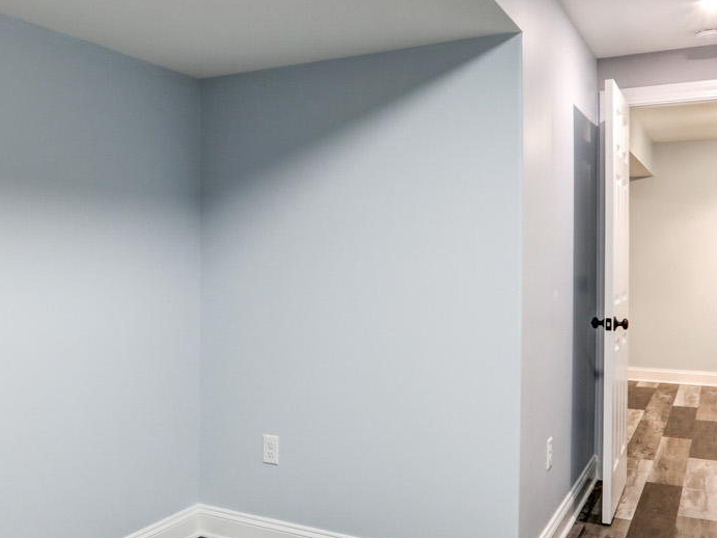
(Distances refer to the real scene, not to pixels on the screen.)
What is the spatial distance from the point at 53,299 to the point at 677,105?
131 inches

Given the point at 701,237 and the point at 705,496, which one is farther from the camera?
the point at 701,237

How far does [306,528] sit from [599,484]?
1.96m

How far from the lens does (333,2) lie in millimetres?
2409

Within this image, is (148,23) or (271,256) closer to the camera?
(148,23)

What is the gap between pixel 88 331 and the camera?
9.19 ft

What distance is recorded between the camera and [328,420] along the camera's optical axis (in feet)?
10.4

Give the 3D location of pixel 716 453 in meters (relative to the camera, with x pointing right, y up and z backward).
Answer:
(2.19, -1.14, -5.27)

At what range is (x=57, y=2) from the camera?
230cm

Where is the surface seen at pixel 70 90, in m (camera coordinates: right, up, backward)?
(-1.03, 0.63, -2.69)

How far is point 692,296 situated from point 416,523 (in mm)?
5867

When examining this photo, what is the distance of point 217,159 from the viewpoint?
3.38 metres

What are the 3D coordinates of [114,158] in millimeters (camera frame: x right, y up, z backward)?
(-934, 422, -2911)

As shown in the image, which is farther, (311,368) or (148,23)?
(311,368)

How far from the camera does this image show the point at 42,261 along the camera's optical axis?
258 centimetres

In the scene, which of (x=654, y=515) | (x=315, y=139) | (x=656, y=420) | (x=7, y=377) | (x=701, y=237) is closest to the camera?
(x=7, y=377)

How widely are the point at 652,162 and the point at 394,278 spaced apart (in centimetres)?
586

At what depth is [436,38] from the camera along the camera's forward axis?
287cm

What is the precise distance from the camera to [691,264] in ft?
26.5

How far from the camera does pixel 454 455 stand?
296 cm

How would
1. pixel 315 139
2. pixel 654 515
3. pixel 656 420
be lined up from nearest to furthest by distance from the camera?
1. pixel 315 139
2. pixel 654 515
3. pixel 656 420

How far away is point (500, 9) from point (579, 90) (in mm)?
1556

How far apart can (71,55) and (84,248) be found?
2.27ft
